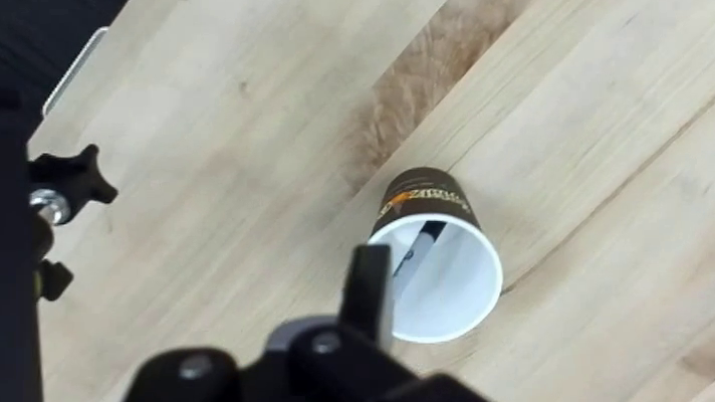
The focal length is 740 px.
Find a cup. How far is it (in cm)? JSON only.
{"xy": [447, 268], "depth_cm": 51.1}
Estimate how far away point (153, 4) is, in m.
0.473
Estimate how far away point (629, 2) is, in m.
0.488
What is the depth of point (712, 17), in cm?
49.5
